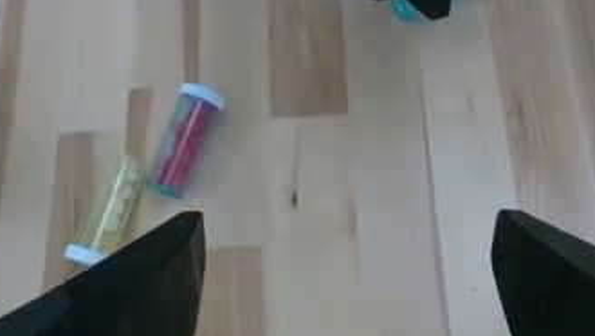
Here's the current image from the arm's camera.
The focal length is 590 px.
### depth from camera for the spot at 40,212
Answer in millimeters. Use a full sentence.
The spot at 40,212 is at a depth of 344 millimeters.

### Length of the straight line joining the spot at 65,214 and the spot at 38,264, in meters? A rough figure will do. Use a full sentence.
The vector from the spot at 65,214 to the spot at 38,264 has a length of 0.03 meters.

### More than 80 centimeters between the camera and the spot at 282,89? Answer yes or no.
no

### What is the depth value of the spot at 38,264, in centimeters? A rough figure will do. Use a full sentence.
Along the camera's viewing axis, the spot at 38,264 is 33 centimeters out.

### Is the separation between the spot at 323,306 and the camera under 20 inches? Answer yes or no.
yes

